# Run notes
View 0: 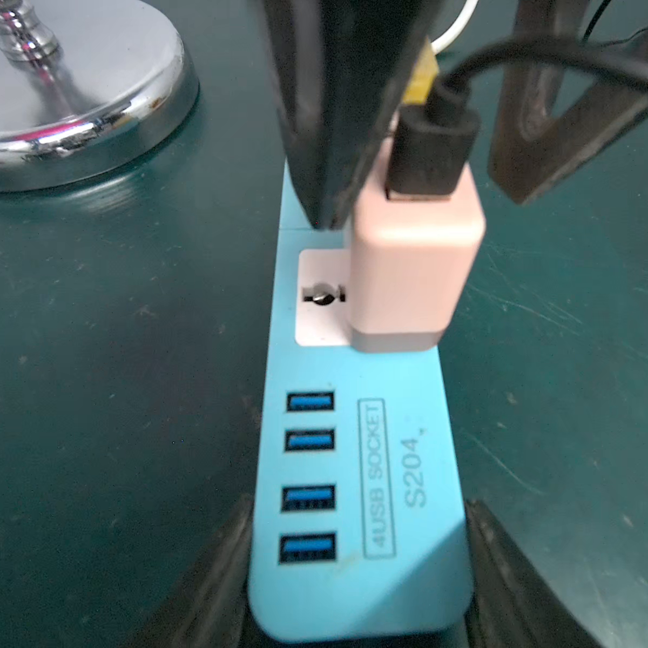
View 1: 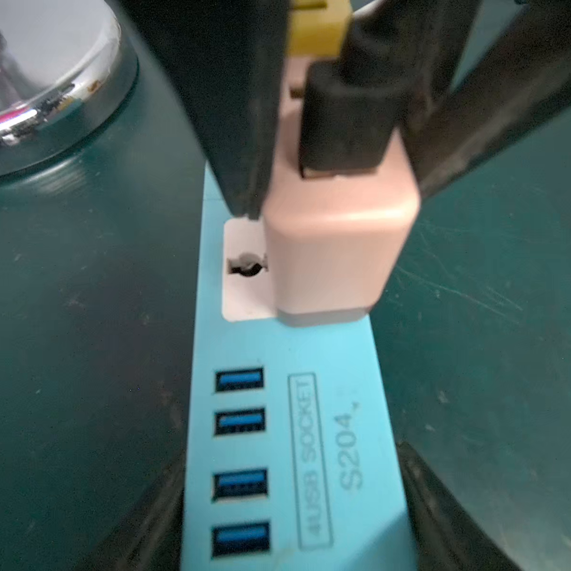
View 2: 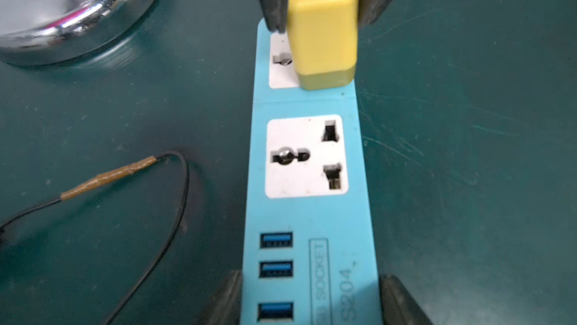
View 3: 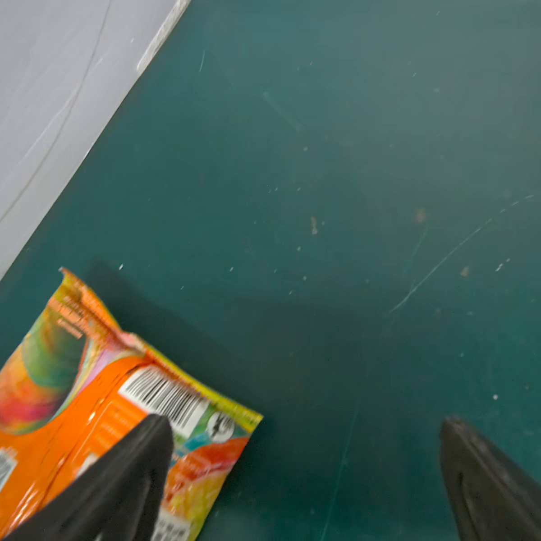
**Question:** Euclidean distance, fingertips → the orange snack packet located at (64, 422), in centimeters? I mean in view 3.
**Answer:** approx. 10.4 centimeters

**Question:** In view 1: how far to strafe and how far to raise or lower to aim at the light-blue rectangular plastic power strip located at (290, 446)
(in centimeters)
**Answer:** left by 0.2 centimeters, up by 2.1 centimeters

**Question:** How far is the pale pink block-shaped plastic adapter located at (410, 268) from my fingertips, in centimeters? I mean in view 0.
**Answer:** approx. 6.4 centimeters

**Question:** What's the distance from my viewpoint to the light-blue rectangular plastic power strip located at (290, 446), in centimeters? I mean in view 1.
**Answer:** approx. 7.6 centimeters

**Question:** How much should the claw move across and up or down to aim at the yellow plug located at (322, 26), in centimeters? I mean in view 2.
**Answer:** right by 0.3 centimeters, up by 8.4 centimeters

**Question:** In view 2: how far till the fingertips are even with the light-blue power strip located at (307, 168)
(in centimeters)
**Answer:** approx. 1.6 centimeters

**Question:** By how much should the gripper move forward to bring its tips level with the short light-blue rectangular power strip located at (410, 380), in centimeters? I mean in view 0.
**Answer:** approx. 1.5 centimeters

